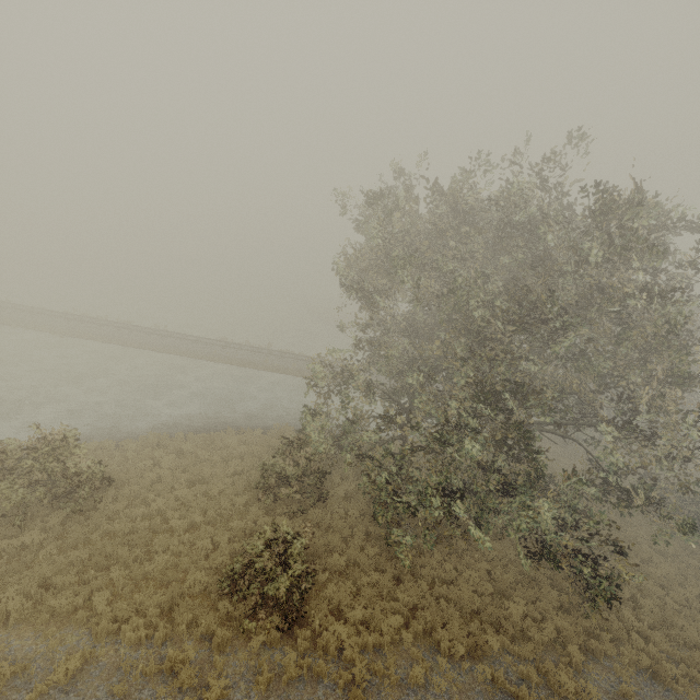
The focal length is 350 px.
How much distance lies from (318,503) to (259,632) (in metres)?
6.06

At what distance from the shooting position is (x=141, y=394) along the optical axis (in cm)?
2361

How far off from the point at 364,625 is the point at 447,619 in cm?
292

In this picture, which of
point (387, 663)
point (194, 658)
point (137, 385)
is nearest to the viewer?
point (194, 658)

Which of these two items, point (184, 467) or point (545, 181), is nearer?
point (545, 181)

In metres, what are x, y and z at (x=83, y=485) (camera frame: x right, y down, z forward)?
(-9.40, 4.77, 12.36)

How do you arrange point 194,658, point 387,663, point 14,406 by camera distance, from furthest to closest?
point 14,406, point 387,663, point 194,658

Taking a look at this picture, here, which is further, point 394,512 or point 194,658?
point 394,512

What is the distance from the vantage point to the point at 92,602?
10102mm

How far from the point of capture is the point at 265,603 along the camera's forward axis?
11242 mm

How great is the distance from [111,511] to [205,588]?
4901 mm

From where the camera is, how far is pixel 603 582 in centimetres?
1106

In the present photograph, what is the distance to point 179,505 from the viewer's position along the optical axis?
14.5 m

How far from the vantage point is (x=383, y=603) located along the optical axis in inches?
458

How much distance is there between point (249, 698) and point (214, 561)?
4.05 metres

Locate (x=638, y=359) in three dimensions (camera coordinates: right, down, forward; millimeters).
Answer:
(9617, 310, 11680)

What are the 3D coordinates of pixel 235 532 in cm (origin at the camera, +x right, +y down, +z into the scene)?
(-434, 692, 1330)

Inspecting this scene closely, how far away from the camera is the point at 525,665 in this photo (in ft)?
34.8

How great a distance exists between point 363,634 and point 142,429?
15447 millimetres

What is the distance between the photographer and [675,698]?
35.6 feet

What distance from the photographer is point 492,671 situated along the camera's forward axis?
33.6 ft

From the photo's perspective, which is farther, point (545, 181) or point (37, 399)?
point (37, 399)
